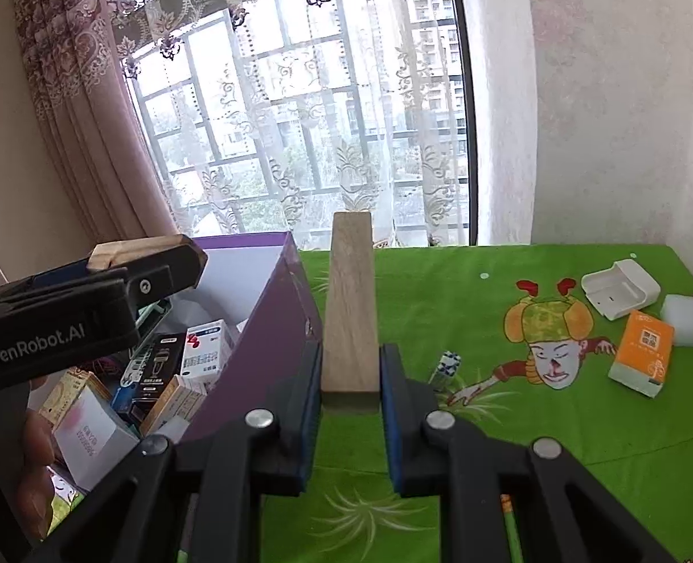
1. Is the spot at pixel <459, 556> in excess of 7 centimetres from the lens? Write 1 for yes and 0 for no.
0
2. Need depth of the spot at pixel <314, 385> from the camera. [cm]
9.9 centimetres, roughly.
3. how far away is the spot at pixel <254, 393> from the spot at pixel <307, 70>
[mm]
Looks like 657 millimetres.
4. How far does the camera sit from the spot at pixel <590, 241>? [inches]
About 14.7 inches from the camera.
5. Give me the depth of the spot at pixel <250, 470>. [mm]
That's 67 millimetres.
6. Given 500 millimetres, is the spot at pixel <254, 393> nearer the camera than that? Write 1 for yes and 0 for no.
1
